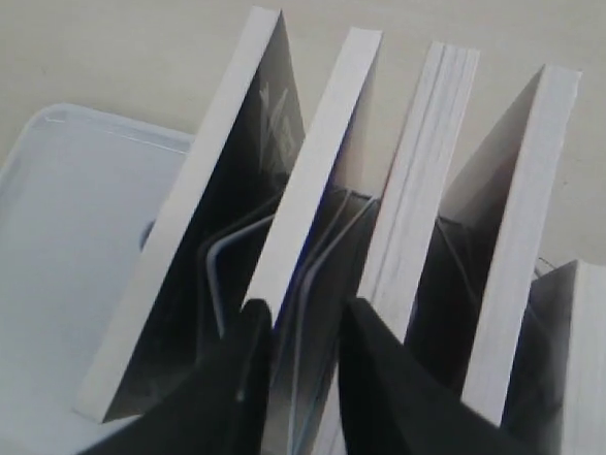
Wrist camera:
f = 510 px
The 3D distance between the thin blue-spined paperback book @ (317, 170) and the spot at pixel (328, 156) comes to 0.2 in.
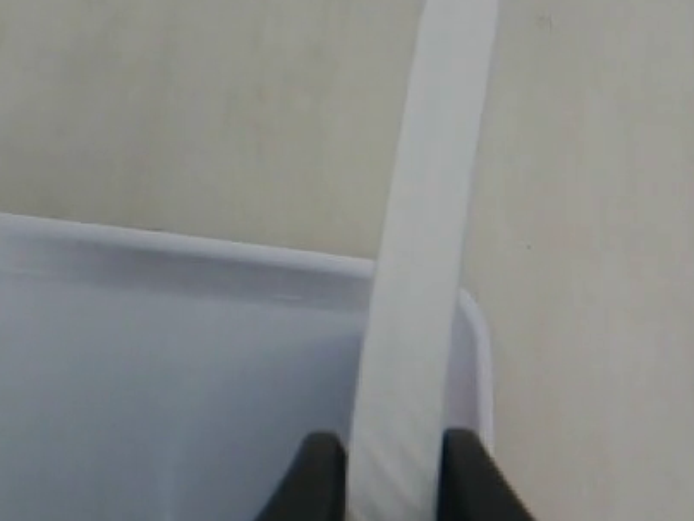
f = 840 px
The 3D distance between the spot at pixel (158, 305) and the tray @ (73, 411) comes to 1.7 in.
